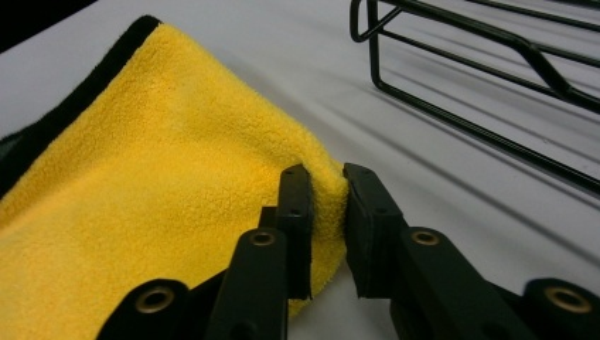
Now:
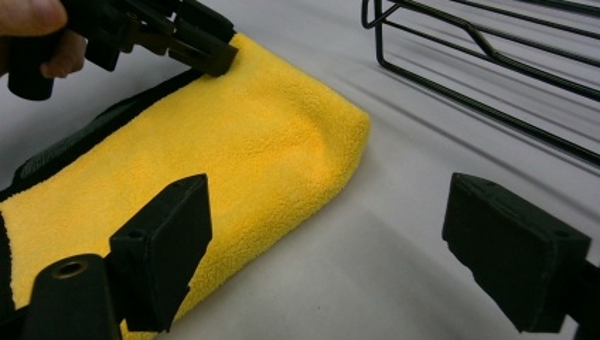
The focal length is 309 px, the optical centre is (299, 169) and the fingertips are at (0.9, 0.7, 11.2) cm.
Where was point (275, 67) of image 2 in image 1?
[224, 92]
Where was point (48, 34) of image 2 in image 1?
out of view
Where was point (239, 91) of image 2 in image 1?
[178, 126]
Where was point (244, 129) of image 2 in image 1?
[187, 187]
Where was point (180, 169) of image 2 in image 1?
[95, 249]
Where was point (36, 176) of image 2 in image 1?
out of view
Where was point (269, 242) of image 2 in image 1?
out of view
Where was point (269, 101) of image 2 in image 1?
[223, 143]
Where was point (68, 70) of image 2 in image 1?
out of view
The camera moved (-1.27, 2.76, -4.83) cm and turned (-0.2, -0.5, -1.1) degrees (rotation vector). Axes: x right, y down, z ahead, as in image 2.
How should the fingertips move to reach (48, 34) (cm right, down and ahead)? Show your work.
In image 1: out of view, so can't triangulate
Depth ≈ 18.8 cm
Right of the camera ≈ -15.4 cm
Down from the camera ≈ -8.3 cm
Offset = (right, down, depth) − fingertips = (-15.4, -8.3, 18.8) − (0.9, 0.7, 11.2) = (-16.3, -9.0, 7.6) cm
Is that point where the fingertips would close? no
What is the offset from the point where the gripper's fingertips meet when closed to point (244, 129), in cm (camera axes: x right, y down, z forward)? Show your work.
In image 1: (187, 187)
Lens distortion: small
Without the rotation = (187, 187) rotated by (0.2, 0.5, 1.1) degrees = (190, 184)
Disparity in y = 184 − 129 = 55 px
Pixels from centre = 184 − 169 = 15 px
Depth = (focal length × move down − pixels from centre × move ahead) ÷ disparity = (309 × 2.76 − 15 × (-4.83)) ÷ 55 = (852.84 − (-72.45)) ÷ 55 = 925.29 ÷ 55 = 16.8 cm
Right of the camera = (x − centre x) × depth ÷ focal length = (244 − 299) × 16.8 ÷ 309 = -3.0 cm
Down from the camera = (y − centre y) × depth ÷ focal length = (129 − 169) × 16.8 ÷ 309 = -2.2 cm
Offset = (right, down, depth) − fingertips = (-3.0, -2.2, 16.8) − (0.9, 0.7, 11.2) = (-3.9, -2.9, 5.6) cm
Is that point where the fingertips would close? no
